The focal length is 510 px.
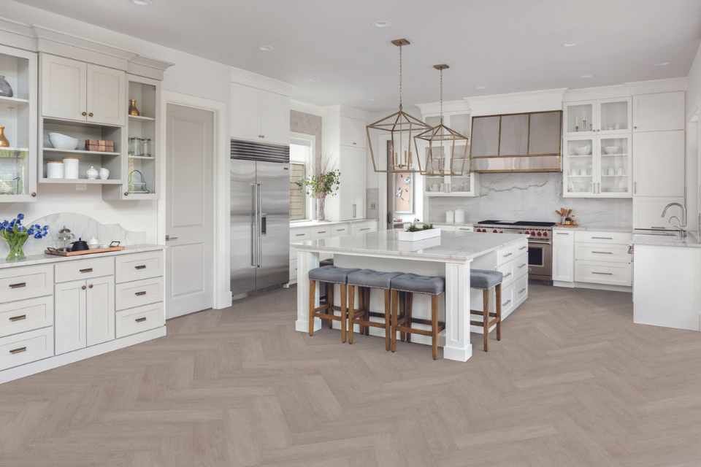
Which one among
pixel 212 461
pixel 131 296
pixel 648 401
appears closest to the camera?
pixel 212 461

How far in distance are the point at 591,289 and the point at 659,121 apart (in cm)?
237

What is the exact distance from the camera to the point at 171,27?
459cm

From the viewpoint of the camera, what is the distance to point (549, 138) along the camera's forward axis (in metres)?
7.22

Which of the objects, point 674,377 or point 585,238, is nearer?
point 674,377

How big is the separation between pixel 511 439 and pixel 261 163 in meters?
4.59

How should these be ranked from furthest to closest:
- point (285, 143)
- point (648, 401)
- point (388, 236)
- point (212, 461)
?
1. point (285, 143)
2. point (388, 236)
3. point (648, 401)
4. point (212, 461)

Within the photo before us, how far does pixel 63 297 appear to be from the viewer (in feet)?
12.8

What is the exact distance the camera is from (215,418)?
9.77 ft

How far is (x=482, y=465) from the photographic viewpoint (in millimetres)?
2477

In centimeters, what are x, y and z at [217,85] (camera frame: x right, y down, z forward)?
(-150, -168, 573)

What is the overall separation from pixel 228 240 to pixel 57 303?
7.54 ft

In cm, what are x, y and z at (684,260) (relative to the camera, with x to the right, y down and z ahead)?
(322, 26, 489)

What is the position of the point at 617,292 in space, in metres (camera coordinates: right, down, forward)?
(3.60, 0.79, 6.84)

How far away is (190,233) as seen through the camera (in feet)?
18.2

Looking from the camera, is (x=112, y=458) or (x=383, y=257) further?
(x=383, y=257)

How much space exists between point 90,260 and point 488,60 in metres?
4.49

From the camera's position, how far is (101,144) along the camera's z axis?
14.3ft

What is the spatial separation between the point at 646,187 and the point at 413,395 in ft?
16.8

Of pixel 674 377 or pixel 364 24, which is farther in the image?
pixel 364 24

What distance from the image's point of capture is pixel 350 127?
27.9ft

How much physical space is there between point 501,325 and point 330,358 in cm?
183

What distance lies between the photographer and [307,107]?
26.1 feet
